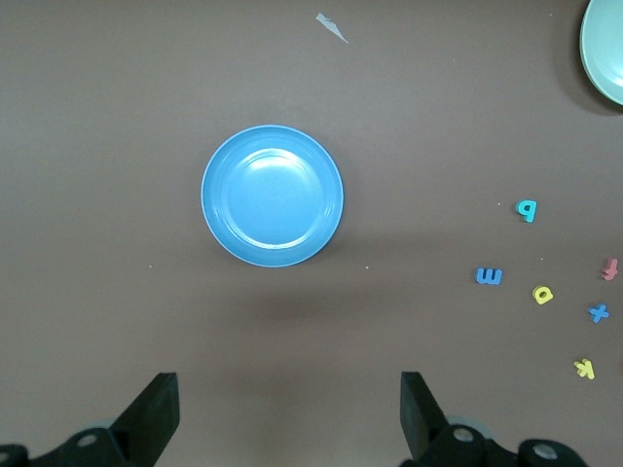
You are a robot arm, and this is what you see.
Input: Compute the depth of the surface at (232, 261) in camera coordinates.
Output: 56.4 cm
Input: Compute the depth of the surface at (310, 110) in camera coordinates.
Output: 52.5 cm
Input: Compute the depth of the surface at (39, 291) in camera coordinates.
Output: 57.2 cm
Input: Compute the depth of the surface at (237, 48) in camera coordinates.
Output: 51.0 cm
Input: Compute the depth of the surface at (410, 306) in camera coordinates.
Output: 57.7 cm
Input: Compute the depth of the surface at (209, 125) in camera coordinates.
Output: 52.9 cm
